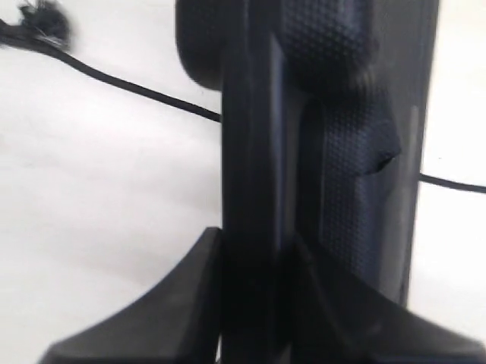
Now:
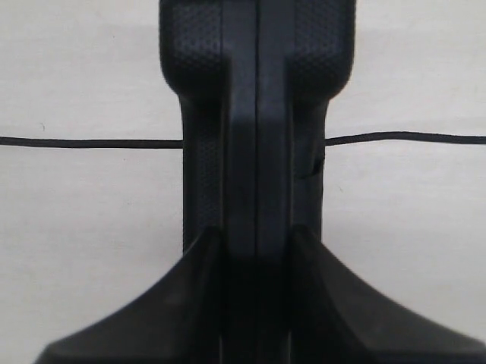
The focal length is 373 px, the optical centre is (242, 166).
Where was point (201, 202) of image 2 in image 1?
moved
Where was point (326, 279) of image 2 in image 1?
on the gripper
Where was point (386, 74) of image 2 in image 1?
out of view
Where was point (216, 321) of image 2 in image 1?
on the gripper
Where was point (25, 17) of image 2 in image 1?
out of view
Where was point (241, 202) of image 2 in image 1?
moved
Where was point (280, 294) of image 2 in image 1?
moved
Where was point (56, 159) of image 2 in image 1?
[210, 136]
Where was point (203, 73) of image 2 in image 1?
moved
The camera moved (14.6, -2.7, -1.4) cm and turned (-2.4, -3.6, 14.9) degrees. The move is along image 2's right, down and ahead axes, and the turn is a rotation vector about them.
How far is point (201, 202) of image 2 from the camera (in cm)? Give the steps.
In image 1: it moved, so can't triangulate
Estimated depth ≈ 13.3 cm
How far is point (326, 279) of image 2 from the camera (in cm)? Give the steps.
In image 1: it moves with the camera, so can't triangulate
Estimated depth ≈ 8.2 cm
